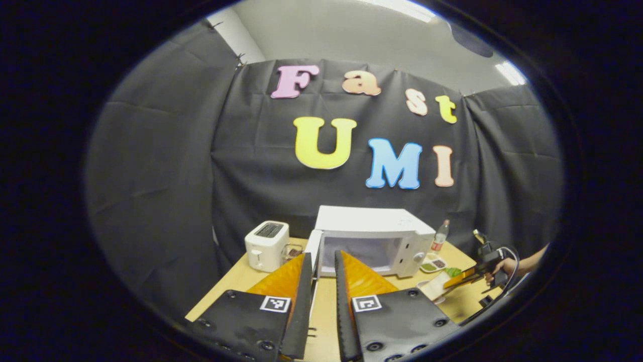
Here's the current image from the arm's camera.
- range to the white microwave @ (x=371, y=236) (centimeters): 47.6
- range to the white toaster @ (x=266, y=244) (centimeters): 51.5
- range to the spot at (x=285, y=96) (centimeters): 81.6
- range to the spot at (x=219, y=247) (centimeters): 84.8
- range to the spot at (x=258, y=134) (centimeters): 81.7
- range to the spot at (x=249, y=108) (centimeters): 79.4
